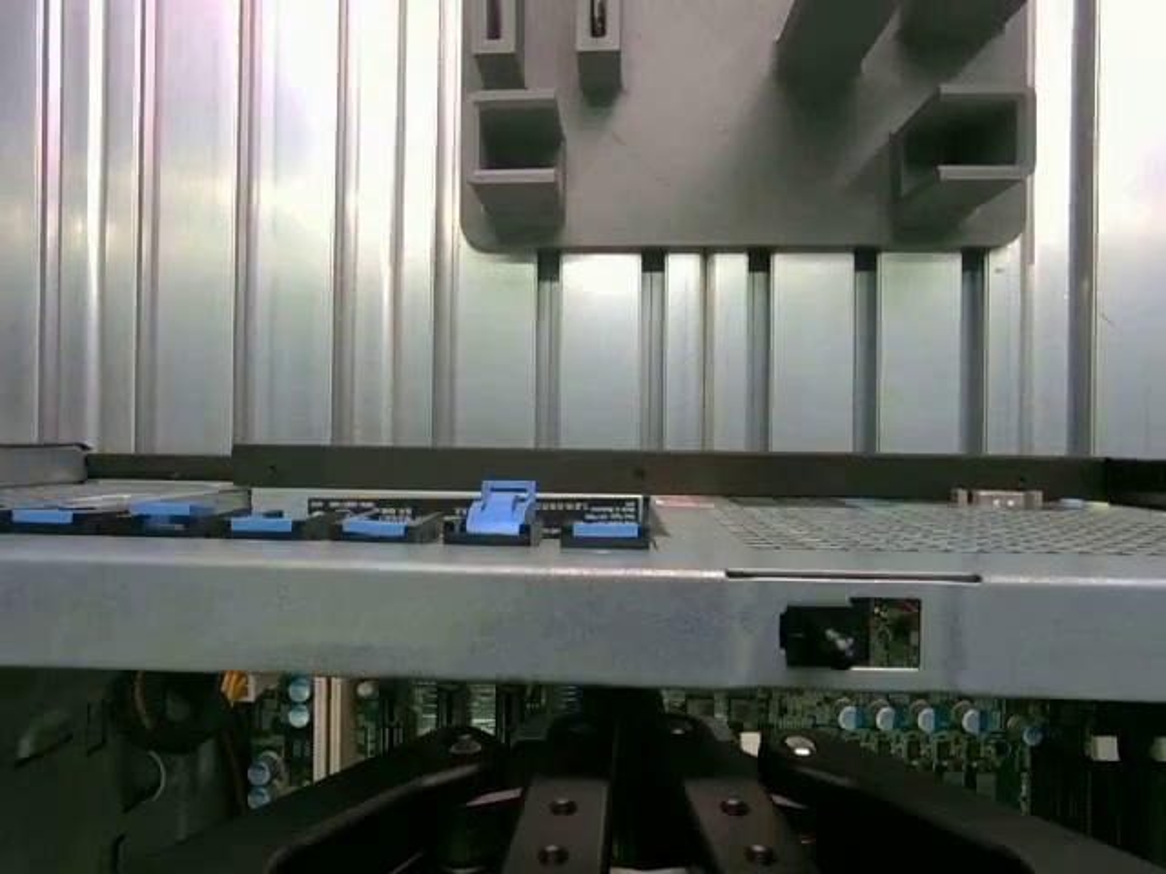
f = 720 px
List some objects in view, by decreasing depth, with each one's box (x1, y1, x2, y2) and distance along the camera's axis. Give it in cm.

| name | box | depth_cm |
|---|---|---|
| gray plastic bracket panel | [461, 0, 1033, 251] | 26.6 |
| green circuit board | [240, 677, 315, 807] | 25.6 |
| green circuit board | [353, 679, 527, 759] | 25.4 |
| gray plastic bracket panel | [466, 0, 525, 89] | 25.0 |
| green circuit board | [665, 690, 1044, 812] | 24.5 |
| black cable bundle | [106, 672, 248, 812] | 19.9 |
| blue plastic latch | [465, 481, 537, 537] | 13.7 |
| blue plastic latch | [129, 501, 215, 519] | 13.4 |
| blue plastic latch | [11, 508, 75, 526] | 13.0 |
| blue plastic latch | [230, 512, 293, 534] | 12.9 |
| blue plastic latch | [343, 515, 408, 537] | 12.8 |
| blue plastic latch | [572, 521, 639, 539] | 12.6 |
| gray plastic bracket panel | [0, 535, 1166, 701] | 10.0 |

